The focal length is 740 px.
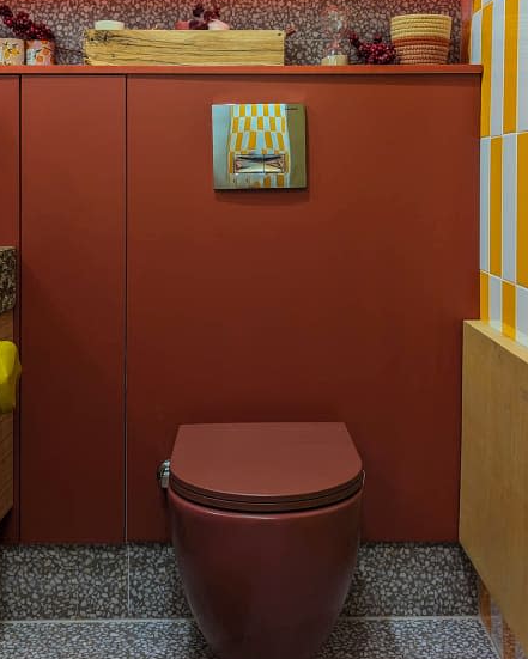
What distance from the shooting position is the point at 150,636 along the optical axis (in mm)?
1866

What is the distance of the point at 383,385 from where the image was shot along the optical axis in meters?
1.89

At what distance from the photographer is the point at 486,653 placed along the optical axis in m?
1.80

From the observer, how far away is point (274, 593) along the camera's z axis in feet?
4.66

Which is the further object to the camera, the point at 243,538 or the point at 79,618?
the point at 79,618

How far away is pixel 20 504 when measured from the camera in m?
1.91

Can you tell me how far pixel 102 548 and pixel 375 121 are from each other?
1268 mm

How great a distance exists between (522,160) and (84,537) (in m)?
1.37

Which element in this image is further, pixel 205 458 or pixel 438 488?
pixel 438 488

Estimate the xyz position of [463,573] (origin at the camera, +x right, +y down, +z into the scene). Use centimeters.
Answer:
(50, 61, 196)

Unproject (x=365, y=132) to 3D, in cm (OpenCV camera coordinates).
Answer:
(25, -49, 180)

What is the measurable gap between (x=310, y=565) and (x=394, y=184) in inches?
36.1

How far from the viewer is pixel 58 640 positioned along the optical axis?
73.2 inches

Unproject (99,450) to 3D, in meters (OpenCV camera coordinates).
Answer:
(-0.41, 0.29, 1.90)

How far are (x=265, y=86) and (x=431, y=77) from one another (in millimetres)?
416

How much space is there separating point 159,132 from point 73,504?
95cm

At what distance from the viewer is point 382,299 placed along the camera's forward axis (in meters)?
1.86

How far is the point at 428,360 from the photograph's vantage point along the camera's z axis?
189 cm

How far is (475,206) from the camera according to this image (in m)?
1.84

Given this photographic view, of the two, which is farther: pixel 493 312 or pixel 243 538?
pixel 493 312

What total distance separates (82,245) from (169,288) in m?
0.24
